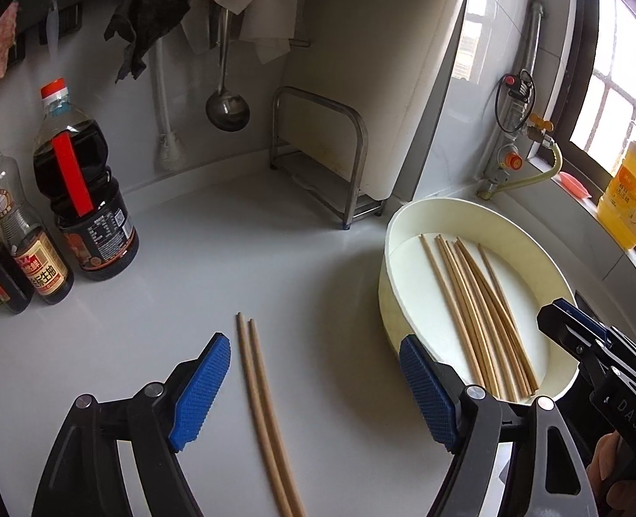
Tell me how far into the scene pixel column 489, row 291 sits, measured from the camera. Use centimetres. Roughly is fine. Roughly 29 centimetres from the viewpoint.
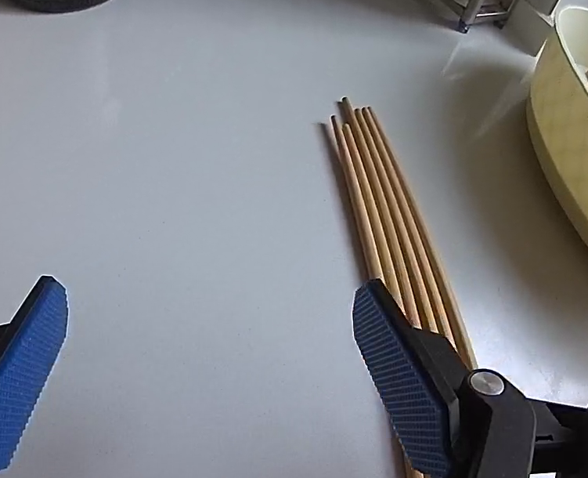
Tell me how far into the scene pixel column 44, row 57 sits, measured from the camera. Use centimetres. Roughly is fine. Roughly 25 centimetres from the viewpoint.
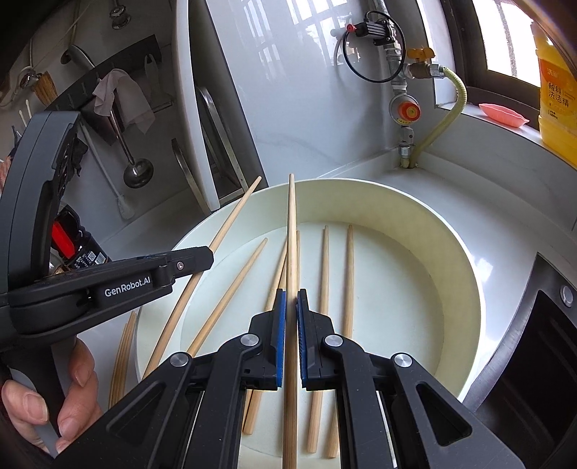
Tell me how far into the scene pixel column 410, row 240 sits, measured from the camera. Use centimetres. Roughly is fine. Roughly 21 centimetres from the viewpoint.
